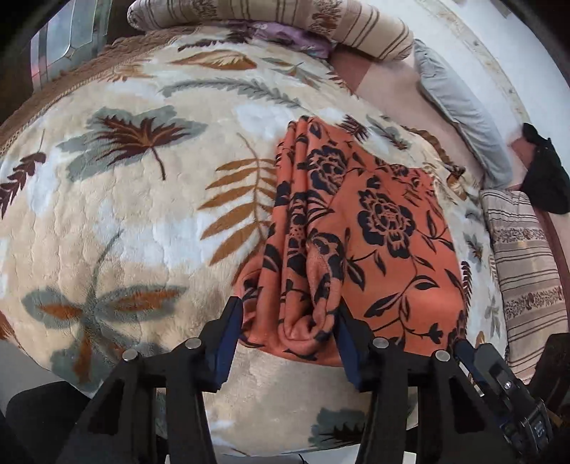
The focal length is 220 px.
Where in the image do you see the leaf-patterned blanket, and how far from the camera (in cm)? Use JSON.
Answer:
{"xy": [135, 221], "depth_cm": 13.2}

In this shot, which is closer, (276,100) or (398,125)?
(276,100)

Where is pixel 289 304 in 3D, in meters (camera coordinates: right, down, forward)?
(0.003, 0.032, 0.117)

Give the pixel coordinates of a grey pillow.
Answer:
[459, 106]

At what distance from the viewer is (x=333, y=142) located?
0.200 metres

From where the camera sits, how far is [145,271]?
0.123 metres

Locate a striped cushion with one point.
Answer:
(527, 264)

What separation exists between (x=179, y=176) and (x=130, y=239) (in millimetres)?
68

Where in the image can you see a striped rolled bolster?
(285, 18)

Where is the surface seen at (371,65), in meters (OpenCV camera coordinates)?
(0.248, -0.506, 0.426)

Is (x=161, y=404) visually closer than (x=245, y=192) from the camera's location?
Yes

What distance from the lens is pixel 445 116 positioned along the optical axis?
1.527 ft

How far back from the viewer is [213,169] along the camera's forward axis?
0.181m

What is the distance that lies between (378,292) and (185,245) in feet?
0.460

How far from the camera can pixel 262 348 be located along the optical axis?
0.400 feet

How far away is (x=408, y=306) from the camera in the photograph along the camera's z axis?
14.4 centimetres

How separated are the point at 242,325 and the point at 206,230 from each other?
0.246 ft

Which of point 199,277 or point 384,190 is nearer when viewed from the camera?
point 199,277

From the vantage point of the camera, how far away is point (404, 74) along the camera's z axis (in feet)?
1.388

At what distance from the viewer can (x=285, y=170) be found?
17.9 centimetres
